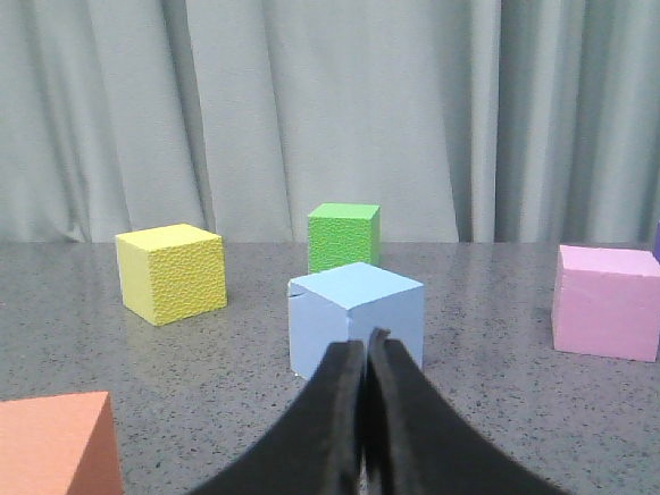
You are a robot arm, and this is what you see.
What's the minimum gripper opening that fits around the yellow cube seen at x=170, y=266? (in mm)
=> 83 millimetres.
